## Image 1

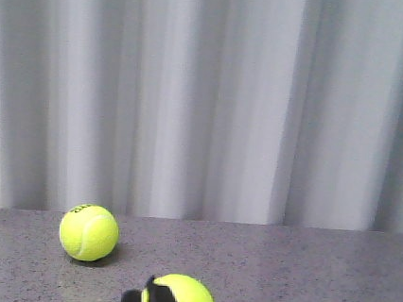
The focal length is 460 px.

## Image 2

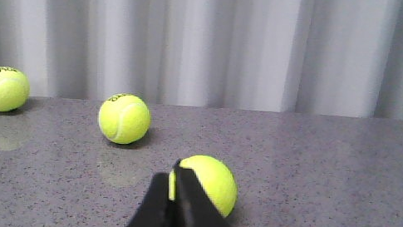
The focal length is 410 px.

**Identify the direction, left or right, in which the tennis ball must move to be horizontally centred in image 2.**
Right

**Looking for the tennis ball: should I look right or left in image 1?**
Left

